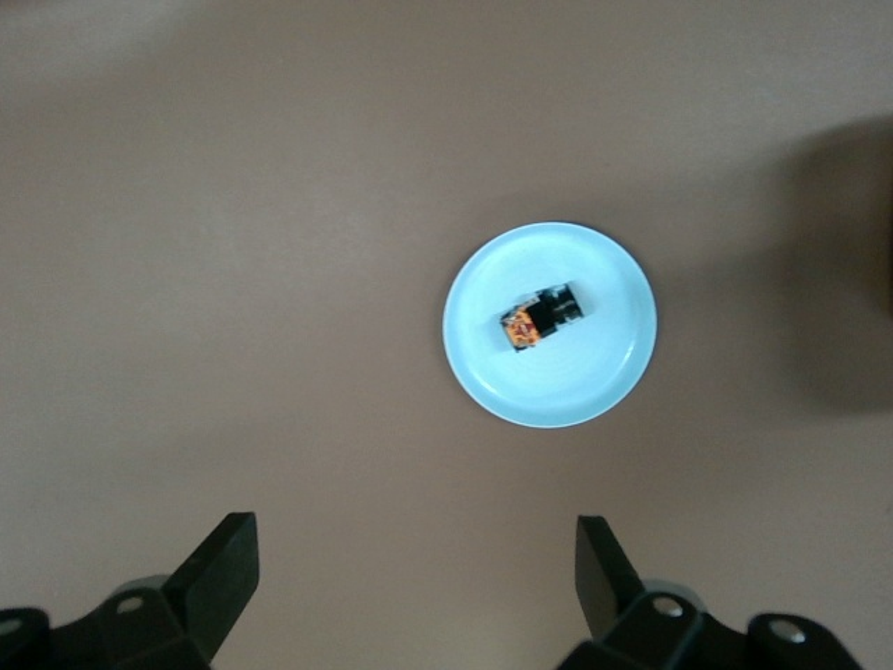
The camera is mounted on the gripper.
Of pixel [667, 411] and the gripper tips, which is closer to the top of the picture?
pixel [667, 411]
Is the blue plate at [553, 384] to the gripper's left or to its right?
right
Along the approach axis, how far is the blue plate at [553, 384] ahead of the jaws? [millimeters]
338 millimeters
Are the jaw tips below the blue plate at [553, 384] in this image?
yes
